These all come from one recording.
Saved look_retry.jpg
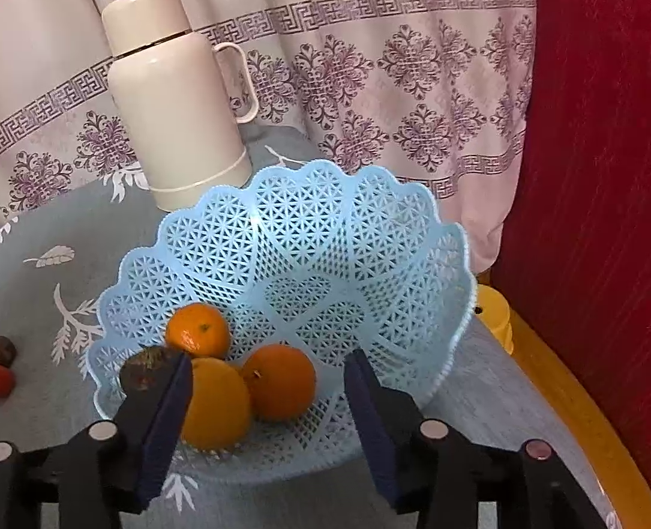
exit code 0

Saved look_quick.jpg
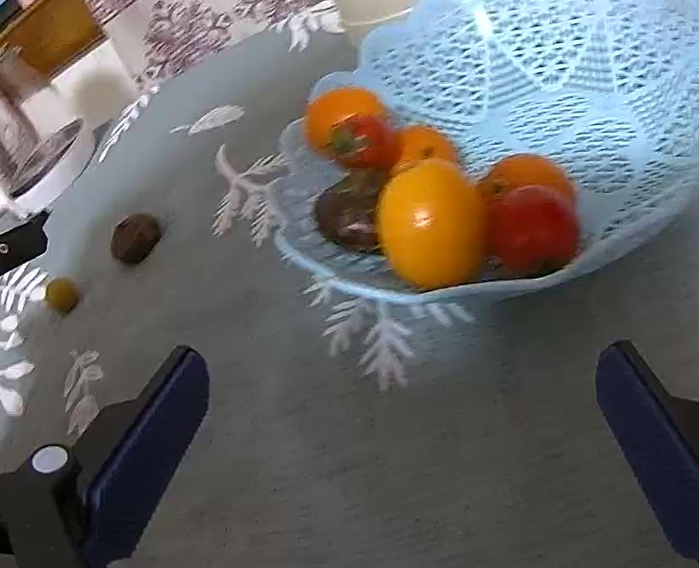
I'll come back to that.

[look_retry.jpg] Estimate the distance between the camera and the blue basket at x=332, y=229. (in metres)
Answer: about 0.263 m
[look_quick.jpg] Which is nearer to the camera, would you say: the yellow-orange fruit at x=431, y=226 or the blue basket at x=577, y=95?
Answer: the yellow-orange fruit
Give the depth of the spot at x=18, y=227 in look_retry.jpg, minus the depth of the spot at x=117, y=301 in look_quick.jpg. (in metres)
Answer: 0.117 m
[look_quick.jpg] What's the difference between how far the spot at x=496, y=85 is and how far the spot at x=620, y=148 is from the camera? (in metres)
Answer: about 0.066 m
